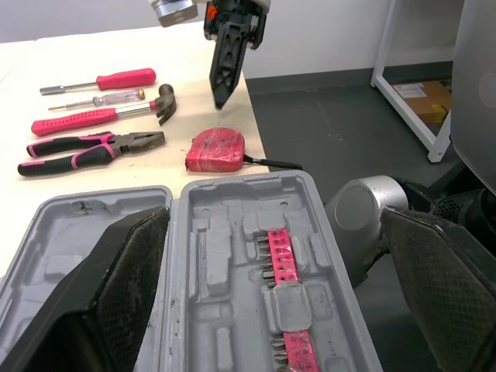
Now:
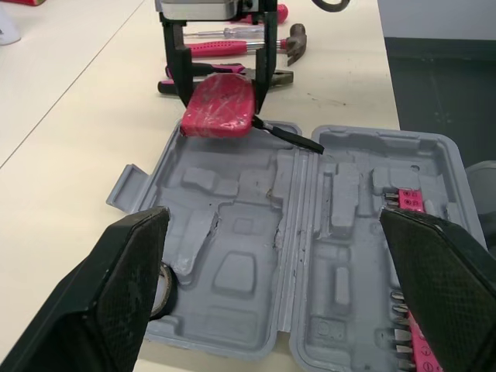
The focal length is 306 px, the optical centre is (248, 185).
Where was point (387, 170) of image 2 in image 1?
[255, 215]
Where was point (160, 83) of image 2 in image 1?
[20, 166]
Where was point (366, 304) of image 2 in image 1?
[251, 361]
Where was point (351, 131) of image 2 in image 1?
[218, 182]
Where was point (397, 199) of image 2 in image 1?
[267, 241]
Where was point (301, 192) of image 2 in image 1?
[173, 257]
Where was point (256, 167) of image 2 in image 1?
hidden
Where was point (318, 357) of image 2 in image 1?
out of view
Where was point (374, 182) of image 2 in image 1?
[244, 229]
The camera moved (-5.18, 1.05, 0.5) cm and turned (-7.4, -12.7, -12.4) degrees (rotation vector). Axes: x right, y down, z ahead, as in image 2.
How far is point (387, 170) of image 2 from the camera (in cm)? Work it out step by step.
Same point in image 1: (255, 215)
Lens distortion: small
Corrected for the turn = (255, 215) rotated by (7.4, 12.7, 12.4) degrees = (321, 184)
Parallax in x = 321 - 387 = -66 px
Pixels from centre = 321 - 248 = 73 px
Depth = (focal length * move right - pixels from centre * move ahead) / parallax = (306 * (-5.18) - 73 * 0.5) / (-66) = (-1585.08 - 36.5) / (-66) = -1621.58 / (-66) = 24.6 cm
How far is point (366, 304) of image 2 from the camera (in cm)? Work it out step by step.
Same point in image 1: (251, 361)
Lens distortion: small
Corrected for the turn = (251, 361) rotated by (7.4, 12.7, 12.4) degrees = (285, 318)
Parallax in x = 285 - 366 = -81 px
Pixels from centre = 285 - 248 = 37 px
Depth = (focal length * move right - pixels from centre * move ahead) / parallax = (306 * (-5.18) - 37 * 0.5) / (-81) = (-1585.08 - 18.5) / (-81) = -1603.58 / (-81) = 19.8 cm
